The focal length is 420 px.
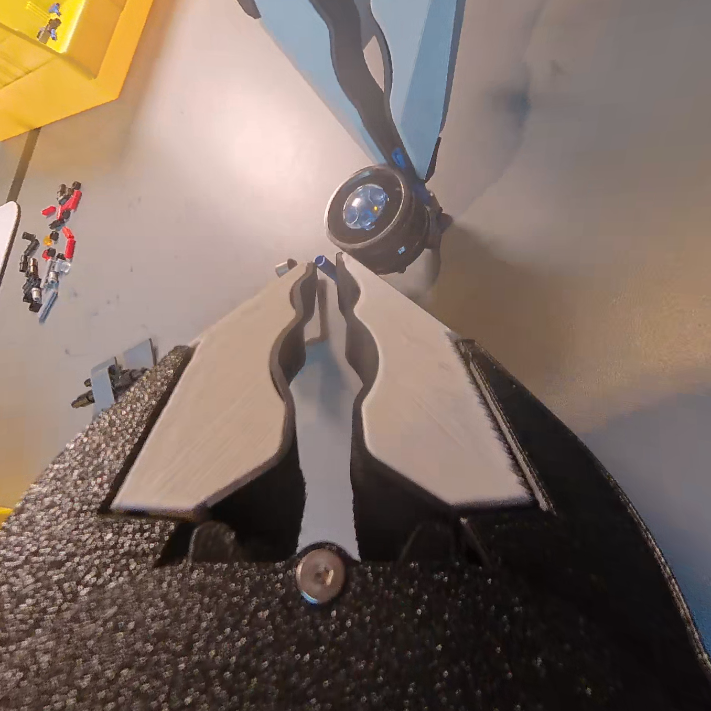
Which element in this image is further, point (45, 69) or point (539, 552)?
point (45, 69)

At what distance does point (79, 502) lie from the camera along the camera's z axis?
2.55 inches

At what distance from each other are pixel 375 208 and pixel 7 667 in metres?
0.123

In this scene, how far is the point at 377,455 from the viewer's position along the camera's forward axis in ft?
0.245

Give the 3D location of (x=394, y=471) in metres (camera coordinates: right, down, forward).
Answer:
(0.006, 0.018, 0.072)

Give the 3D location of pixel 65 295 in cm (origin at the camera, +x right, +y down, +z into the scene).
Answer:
(-21.4, -4.5, 29.5)

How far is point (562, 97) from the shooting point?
0.473ft

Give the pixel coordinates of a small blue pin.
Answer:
(320, 260)

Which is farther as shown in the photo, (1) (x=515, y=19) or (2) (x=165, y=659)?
(1) (x=515, y=19)

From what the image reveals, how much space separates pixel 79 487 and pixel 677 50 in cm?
19.7

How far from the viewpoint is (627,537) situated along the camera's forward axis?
66 mm

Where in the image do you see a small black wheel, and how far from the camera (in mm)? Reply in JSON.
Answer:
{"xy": [375, 222], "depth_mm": 128}

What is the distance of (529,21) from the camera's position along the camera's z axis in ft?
0.509

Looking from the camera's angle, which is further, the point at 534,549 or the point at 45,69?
the point at 45,69

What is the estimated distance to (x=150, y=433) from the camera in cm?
7.5

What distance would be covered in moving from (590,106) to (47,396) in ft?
1.108

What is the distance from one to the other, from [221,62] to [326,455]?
26.2 centimetres

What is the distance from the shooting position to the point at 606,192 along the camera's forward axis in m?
0.133

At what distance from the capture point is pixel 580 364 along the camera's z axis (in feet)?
0.426

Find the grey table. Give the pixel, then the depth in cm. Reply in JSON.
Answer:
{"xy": [212, 159], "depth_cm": 24.0}
